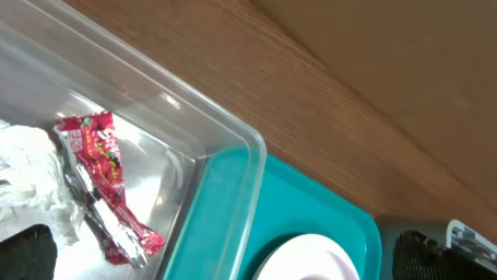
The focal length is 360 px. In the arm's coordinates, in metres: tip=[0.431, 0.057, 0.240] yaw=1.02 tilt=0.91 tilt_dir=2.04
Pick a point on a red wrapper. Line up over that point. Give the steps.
Red wrapper: pixel (90, 129)
Where the gripper would land: (61, 227)
Gap right in the image ≈ 0.011 m
Gap up in the image ≈ 0.078 m
Image right, in the arm's axes = (cos(yaw), sin(yaw)) = (cos(1.02), sin(1.02)) = (0.523, 0.852)
Image up, in the arm's axes = (-sin(yaw), cos(yaw)) = (-0.852, 0.523)
Move = gap right · image right + gap up · image up = 0.011 · (0.523, 0.852) + 0.078 · (-0.852, 0.523) = (-0.061, 0.050) m
New position = tip + move = (0.431, 0.057) + (-0.061, 0.050) = (0.370, 0.107) m
Distance to move = √((-0.061)² + 0.050²) = 0.079 m
Lined up to begin with (within 0.02 m)? 0.079 ≥ 0.02, so no
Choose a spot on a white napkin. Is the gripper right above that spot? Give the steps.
White napkin: pixel (12, 155)
Where the gripper would land: (61, 227)
Gap right in the image ≈ -0.042 m
Gap up in the image ≈ 0.053 m
Image right, in the arm's axes = (cos(yaw), sin(yaw)) = (cos(1.02), sin(1.02)) = (0.523, 0.852)
Image up, in the arm's axes = (-sin(yaw), cos(yaw)) = (-0.852, 0.523)
Move = gap right · image right + gap up · image up = -0.042 · (0.523, 0.852) + 0.053 · (-0.852, 0.523) = (-0.067, -0.008) m
New position = tip + move = (0.431, 0.057) + (-0.067, -0.008) = (0.364, 0.049) m
Distance to move = √((-0.067)² + (-0.008)²) = 0.067 m
Lined up (within 0.02 m)? 0.067 ≥ 0.02, so no
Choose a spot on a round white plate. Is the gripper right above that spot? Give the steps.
Round white plate: pixel (308, 264)
Where the gripper would land: (61, 227)
Gap right in the image ≈ 0.281 m
Gap up in the image ≈ -0.043 m
Image right, in the arm's axes = (cos(yaw), sin(yaw)) = (cos(1.02), sin(1.02)) = (0.523, 0.852)
Image up, in the arm's axes = (-sin(yaw), cos(yaw)) = (-0.852, 0.523)
Move = gap right · image right + gap up · image up = 0.281 · (0.523, 0.852) + (-0.043) · (-0.852, 0.523) = (0.184, 0.217) m
New position = tip + move = (0.431, 0.057) + (0.184, 0.217) = (0.615, 0.274) m
Distance to move = √(0.184² + 0.217²) = 0.285 m
Lined up (within 0.02 m)? 0.285 ≥ 0.02, so no
